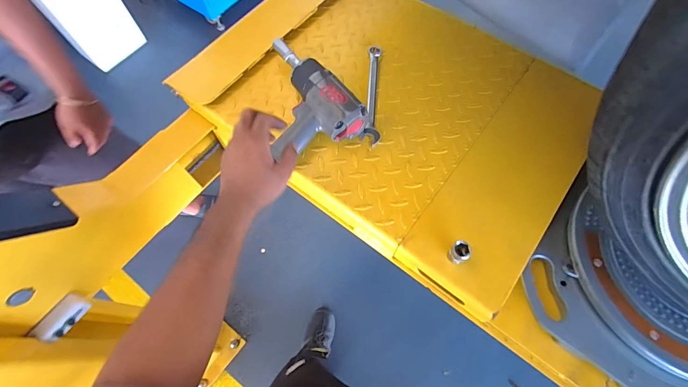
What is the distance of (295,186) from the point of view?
2.086 ft

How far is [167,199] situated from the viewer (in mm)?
725

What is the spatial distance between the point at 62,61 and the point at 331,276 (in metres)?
1.143

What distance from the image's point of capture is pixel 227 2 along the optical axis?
221.0 centimetres

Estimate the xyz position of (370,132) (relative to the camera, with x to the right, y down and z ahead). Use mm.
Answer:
(49, -110, 628)

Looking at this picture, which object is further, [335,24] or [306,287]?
[306,287]

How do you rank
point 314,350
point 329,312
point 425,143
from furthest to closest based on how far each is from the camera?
point 329,312 > point 314,350 > point 425,143

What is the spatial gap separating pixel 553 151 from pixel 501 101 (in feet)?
0.438

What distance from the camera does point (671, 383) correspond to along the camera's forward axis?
481mm

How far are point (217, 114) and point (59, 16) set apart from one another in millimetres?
2013

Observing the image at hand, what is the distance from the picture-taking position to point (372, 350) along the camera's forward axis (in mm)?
1455

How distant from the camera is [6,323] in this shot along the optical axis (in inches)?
22.14

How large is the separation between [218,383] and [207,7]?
2.072 metres

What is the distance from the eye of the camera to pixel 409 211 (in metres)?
0.567

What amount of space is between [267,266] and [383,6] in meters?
1.118

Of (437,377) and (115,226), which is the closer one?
(115,226)

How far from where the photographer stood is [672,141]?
11.42 inches

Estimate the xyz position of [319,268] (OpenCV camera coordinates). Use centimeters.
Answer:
(-10.8, 32.9, 151.5)

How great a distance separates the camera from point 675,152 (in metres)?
0.295

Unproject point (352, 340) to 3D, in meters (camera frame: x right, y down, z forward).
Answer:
(0.035, 0.625, 1.465)

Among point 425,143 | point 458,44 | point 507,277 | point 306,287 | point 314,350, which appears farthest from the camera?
point 306,287

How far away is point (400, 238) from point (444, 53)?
422 mm

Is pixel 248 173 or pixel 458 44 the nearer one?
pixel 248 173
